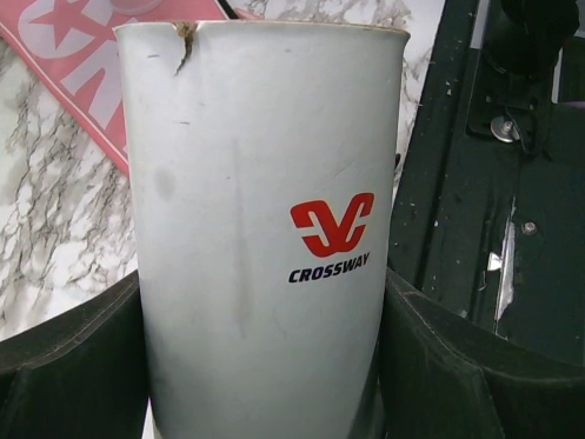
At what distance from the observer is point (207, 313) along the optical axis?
9.2cm

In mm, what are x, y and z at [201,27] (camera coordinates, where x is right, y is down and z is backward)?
(-15, -31, -75)

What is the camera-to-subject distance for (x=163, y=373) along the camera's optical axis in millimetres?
105

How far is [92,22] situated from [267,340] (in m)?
0.495

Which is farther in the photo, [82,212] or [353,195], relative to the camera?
[82,212]

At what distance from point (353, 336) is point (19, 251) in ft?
1.309

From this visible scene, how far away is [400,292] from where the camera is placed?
117 mm

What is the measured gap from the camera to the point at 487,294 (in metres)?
0.364

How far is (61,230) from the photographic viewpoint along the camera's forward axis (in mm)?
413

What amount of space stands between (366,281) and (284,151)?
3.7cm

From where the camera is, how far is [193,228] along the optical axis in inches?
3.46

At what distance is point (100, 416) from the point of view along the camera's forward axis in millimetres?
93

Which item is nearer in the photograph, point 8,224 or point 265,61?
point 265,61

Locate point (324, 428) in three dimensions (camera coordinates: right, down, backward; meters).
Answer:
(0.007, 0.048, -0.105)

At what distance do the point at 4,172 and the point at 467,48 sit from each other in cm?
48.4

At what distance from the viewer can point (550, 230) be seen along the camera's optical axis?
0.381 metres

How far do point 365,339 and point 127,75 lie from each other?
77 millimetres

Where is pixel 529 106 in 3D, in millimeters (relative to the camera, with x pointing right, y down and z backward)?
(220, -105, -428)

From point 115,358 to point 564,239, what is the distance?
380mm

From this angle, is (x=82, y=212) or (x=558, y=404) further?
(x=82, y=212)

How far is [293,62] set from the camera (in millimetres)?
78

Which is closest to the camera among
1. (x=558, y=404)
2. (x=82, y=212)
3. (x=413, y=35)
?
(x=558, y=404)

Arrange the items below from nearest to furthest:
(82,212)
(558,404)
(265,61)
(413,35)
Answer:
(558,404) < (265,61) < (82,212) < (413,35)
